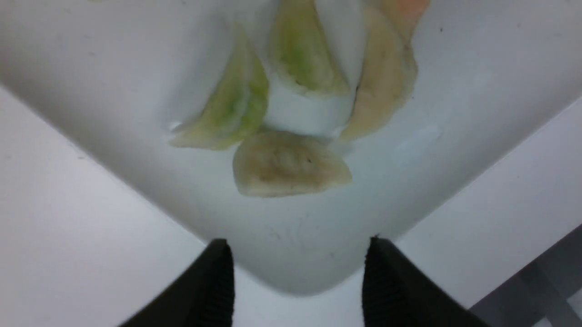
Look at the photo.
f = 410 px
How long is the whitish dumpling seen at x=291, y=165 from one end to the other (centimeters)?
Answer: 5.3cm
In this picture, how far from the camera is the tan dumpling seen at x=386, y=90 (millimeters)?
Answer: 181mm
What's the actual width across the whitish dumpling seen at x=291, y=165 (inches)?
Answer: 1.2in
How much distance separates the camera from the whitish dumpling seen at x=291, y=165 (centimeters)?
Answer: 18.5cm
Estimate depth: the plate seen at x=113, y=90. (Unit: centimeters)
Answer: 16.9cm
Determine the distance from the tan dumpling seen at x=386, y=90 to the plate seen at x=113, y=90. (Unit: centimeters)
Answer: 11.5cm
